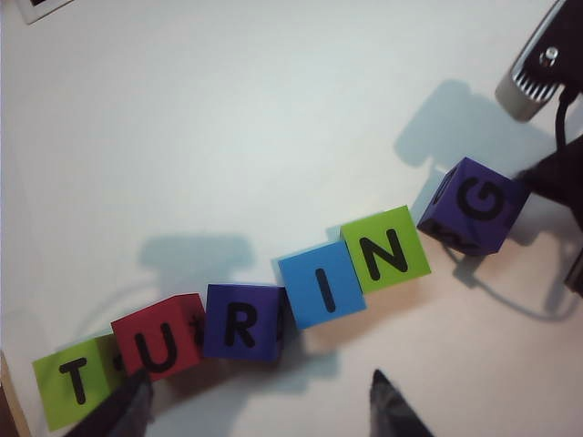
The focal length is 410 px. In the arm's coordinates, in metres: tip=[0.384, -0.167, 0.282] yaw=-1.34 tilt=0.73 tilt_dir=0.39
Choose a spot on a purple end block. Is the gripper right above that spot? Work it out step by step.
Purple end block: at (474, 205)
Spot straight below the gripper: (327, 332)
Gap right in the picture ≈ 0.103 m
Gap up in the picture ≈ 0.090 m
Picture right, in the arm's axes = (cos(yaw), sin(yaw)) = (cos(-1.34), sin(-1.34)) = (0.229, -0.973)
Picture up, in the arm's axes = (-sin(yaw), cos(yaw)) = (0.973, 0.229)
Move = gap right · picture right + gap up · picture up = 0.103 · (0.229, -0.973) + 0.090 · (0.973, 0.229) = (0.111, -0.080) m
Target = tip + move = (0.384, -0.167) + (0.111, -0.080) = (0.495, -0.247) m
Distance to move = √(0.111² + (-0.080)²) = 0.137 m
Lined up (within 0.02 m)? 0.137 ≥ 0.02, so no
